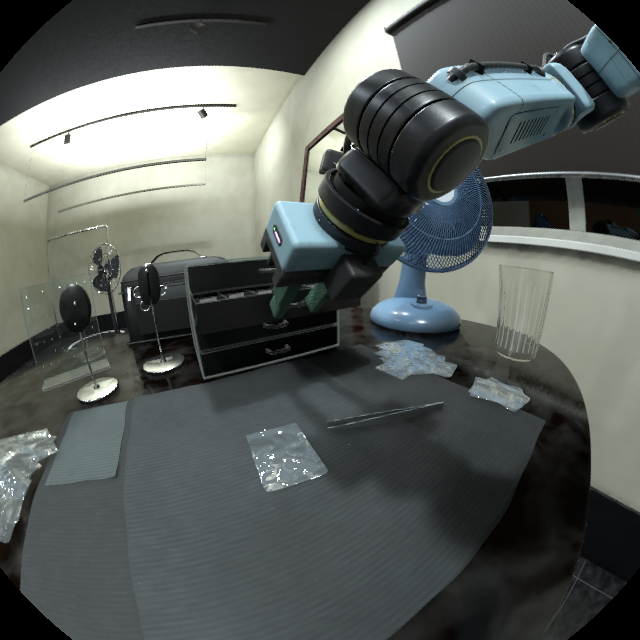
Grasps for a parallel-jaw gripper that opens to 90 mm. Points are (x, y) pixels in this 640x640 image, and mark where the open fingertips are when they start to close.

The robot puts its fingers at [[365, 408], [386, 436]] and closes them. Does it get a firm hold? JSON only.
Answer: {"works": true}

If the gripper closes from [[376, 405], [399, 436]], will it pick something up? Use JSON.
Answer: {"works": true}

